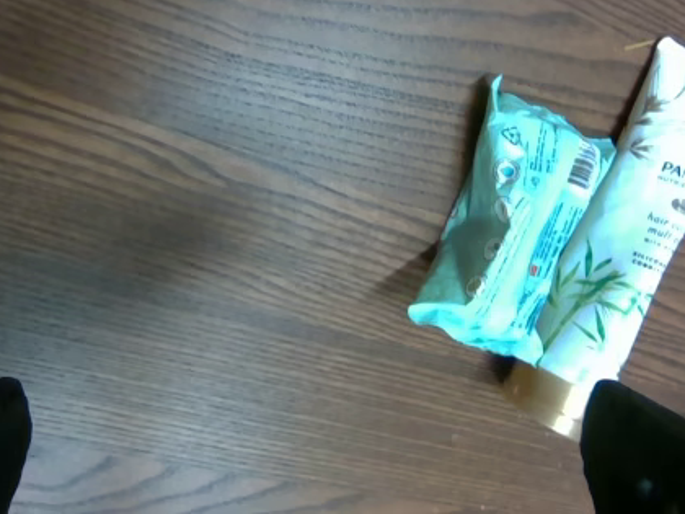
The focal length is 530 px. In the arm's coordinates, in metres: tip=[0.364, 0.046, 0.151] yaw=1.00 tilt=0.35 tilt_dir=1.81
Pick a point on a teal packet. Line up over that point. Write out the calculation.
Teal packet: at (540, 165)
Where the gripper would land: (213, 225)
Offset right in the image ≈ 0.149 m
Offset up in the image ≈ 0.029 m
Image right, in the arm's axes = (cos(yaw), sin(yaw)) = (cos(1.00), sin(1.00)) = (0.540, 0.841)
Image up, in the arm's axes = (-sin(yaw), cos(yaw)) = (-0.841, 0.540)
Move = offset right * image right + offset up * image up = 0.149 * (0.540, 0.841) + 0.029 * (-0.841, 0.540) = (0.056, 0.141) m
Target = tip + move = (0.364, 0.046) + (0.056, 0.141) = (0.420, 0.187) m
Distance to move = sqrt(0.056^2 + 0.141^2) = 0.152 m
Lined up before moving (within 0.02 m)? 0.152 >= 0.02, so no
